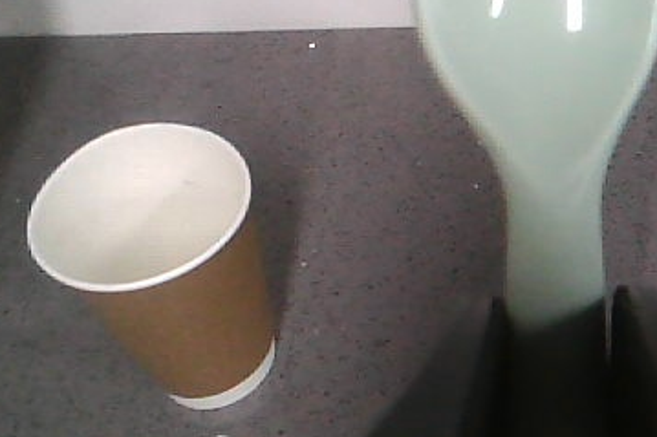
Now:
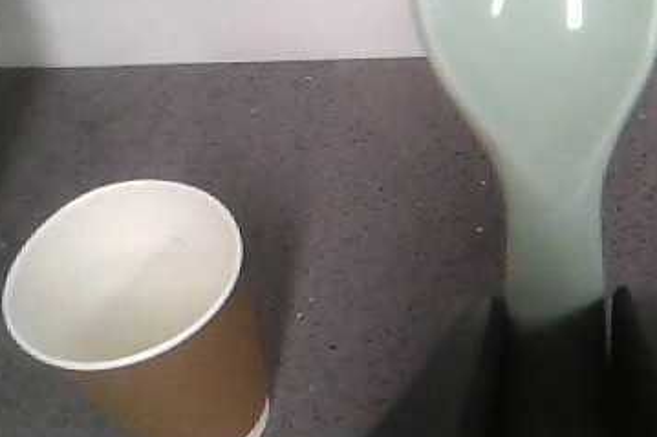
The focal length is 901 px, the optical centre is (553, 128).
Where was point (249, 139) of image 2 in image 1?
[254, 103]
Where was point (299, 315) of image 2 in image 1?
[303, 264]
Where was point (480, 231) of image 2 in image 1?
[476, 187]
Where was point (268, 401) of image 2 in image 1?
[273, 342]
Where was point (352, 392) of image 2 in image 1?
[354, 334]
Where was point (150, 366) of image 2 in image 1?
[161, 291]
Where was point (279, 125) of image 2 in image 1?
[282, 89]
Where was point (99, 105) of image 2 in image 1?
[110, 71]
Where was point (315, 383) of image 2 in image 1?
[319, 325]
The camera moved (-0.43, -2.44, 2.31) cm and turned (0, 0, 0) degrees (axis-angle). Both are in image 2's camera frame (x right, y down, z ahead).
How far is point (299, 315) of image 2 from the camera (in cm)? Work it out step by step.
In image 1: (303, 264)
Lens distortion: small
With the camera's turn undone = (303, 264) rotated by (0, 0, 0) degrees = (303, 264)
Parallax in y = 264 - 315 = -51 px
Pixels from centre = 264 - 128 = 136 px
Depth = (focal length · move down - pixels from centre · move ahead) / parallax = (901 · (-2.44) - 136 · 2.31) / (-51) = (-2198.44 - 314.16) / (-51) = -2512.6 / (-51) = 49.3 cm
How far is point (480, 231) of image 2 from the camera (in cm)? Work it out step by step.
In image 1: (476, 187)
Lens distortion: small
With the camera's turn undone = (476, 187) rotated by (0, 0, 0) degrees = (476, 187)
Parallax in y = 187 - 231 = -44 px
Pixels from centre = 187 - 128 = 59 px
Depth = (focal length · move down - pixels from centre · move ahead) / parallax = (901 · (-2.44) - 59 · 2.31) / (-44) = (-2198.44 - 136.29) / (-44) = -2334.73 / (-44) = 53.1 cm
